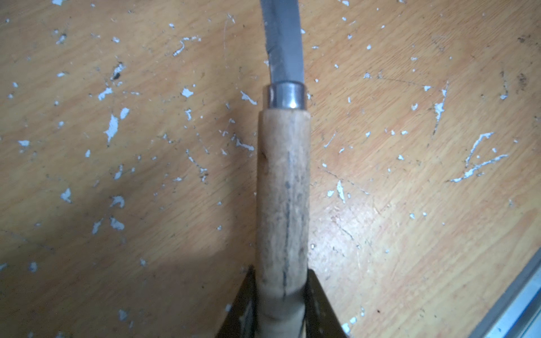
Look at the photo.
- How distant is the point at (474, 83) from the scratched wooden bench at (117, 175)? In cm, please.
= 25.6
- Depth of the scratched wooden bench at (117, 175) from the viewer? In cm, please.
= 10.7
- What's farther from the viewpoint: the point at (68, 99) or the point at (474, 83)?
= point at (474, 83)
